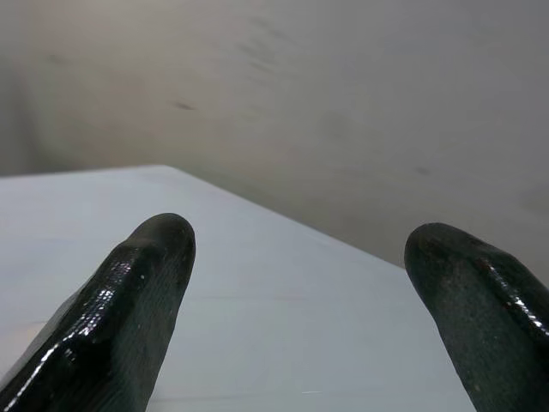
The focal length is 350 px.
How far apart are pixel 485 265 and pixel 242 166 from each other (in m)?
0.75

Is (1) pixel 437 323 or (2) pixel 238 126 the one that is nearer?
(1) pixel 437 323

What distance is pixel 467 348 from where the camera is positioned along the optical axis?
0.248 ft

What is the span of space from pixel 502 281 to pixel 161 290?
0.07 metres

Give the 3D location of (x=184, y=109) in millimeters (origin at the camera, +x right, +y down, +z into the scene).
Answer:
(-225, -225, 843)

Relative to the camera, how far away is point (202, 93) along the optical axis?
811 mm

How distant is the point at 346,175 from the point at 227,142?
279mm

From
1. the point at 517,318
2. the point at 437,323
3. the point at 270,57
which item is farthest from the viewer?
the point at 270,57

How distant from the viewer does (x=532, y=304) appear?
61mm

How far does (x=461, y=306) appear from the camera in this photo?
0.249 ft

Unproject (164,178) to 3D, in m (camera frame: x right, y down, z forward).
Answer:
(-0.233, -0.049, 0.718)

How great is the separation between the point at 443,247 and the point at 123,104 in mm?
1031

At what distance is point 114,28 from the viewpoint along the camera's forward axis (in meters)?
0.92

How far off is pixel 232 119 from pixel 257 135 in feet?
0.23

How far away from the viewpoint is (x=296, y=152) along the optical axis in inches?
30.35

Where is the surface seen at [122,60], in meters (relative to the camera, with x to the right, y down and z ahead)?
(-0.416, -0.379, 0.930)

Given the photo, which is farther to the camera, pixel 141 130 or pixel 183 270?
pixel 141 130

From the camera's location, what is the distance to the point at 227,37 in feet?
2.51

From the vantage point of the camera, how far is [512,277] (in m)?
0.07

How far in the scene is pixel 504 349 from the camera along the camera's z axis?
6.4cm

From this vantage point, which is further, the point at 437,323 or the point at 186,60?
the point at 186,60

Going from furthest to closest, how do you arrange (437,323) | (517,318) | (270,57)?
(270,57) → (437,323) → (517,318)
